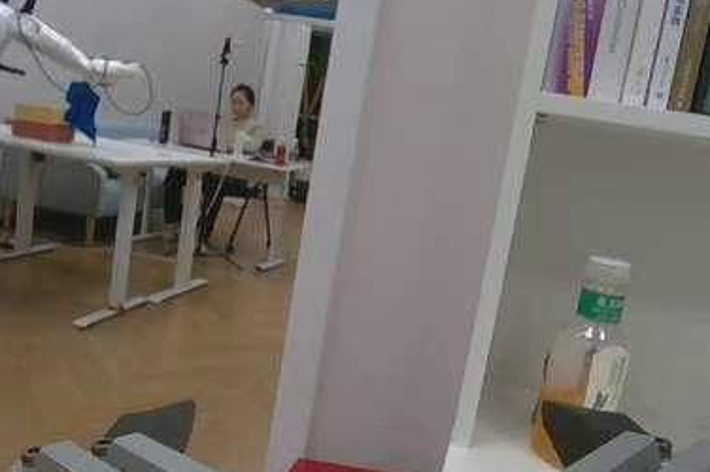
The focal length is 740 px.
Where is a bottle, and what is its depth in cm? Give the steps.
Location: (586, 361)
Edge pixels: (548, 354), (625, 371)
Span in the image = sqrt((625 - 548)^2 + (371 - 354)^2) = 79 px
True span: about 7.1 cm
Distance from the camera = focal length * true span / span in the image = 740 * 7.1 / 79 = 66.5 cm
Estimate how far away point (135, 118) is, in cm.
530.1
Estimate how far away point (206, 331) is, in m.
3.380
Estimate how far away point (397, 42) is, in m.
0.930
